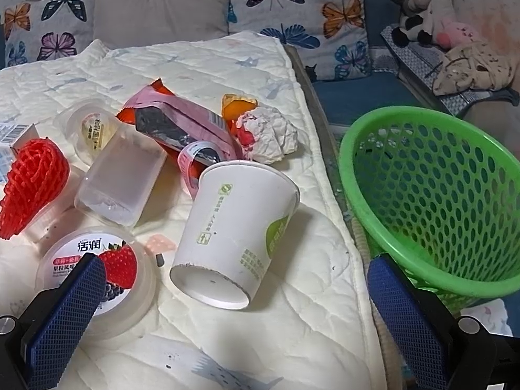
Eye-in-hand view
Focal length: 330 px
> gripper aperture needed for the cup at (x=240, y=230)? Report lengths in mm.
Roughly 58 millimeters.
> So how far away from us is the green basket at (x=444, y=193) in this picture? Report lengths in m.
Roughly 0.410 meters.
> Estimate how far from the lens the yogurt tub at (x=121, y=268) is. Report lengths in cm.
Roughly 20.5 centimeters.
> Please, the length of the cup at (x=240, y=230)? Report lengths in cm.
Roughly 10.2 centimeters.
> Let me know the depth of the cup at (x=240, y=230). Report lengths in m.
Roughly 0.183 meters.
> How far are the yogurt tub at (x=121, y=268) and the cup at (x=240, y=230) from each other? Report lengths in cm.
Roughly 9.0 centimeters.
